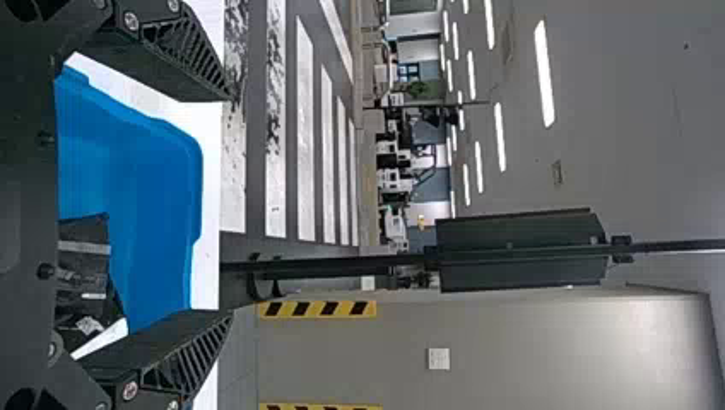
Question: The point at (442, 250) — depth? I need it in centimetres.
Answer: about 164.0 cm

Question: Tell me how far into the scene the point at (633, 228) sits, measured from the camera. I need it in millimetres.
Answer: about 2786 mm

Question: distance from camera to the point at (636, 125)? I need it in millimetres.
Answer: about 2676 mm

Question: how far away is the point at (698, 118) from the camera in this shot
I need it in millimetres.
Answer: about 2106 mm

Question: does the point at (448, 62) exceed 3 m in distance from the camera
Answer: yes

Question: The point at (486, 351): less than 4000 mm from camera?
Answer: yes

